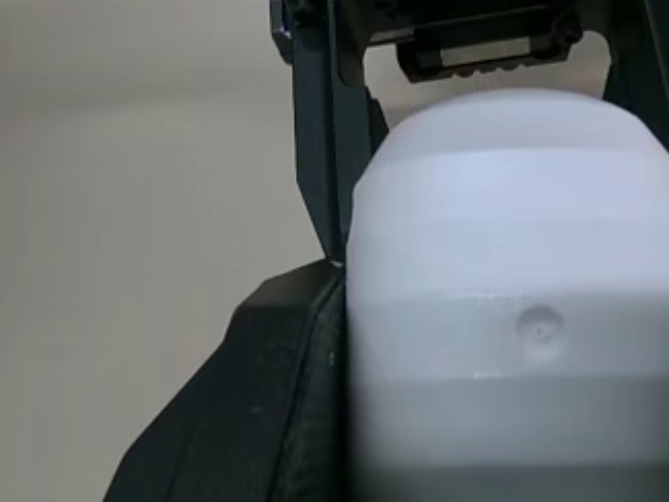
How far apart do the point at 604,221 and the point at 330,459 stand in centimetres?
3.5

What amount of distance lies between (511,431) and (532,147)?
0.03m

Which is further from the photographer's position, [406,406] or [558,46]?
[558,46]

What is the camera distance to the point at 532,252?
7.6 cm

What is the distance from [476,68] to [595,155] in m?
0.09

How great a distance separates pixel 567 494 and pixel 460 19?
0.354ft

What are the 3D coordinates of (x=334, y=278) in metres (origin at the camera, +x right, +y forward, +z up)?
(0.000, 0.086, -0.003)

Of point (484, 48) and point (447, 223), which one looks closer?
point (447, 223)

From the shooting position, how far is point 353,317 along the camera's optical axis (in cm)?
8.4

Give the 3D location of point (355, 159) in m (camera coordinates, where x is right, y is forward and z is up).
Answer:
(0.004, 0.136, 0.015)

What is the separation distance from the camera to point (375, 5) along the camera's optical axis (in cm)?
14.6

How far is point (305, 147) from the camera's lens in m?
0.14

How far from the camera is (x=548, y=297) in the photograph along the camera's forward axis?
7.4 centimetres

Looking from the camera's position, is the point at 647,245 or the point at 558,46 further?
the point at 558,46

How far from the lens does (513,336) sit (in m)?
0.07

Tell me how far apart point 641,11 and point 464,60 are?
0.144ft

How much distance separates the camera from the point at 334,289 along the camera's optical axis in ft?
0.28

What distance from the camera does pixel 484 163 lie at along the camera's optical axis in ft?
0.27

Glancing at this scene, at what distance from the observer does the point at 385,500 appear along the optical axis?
0.08 metres

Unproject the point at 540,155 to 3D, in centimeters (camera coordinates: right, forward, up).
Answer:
(2.2, 8.2, 1.0)
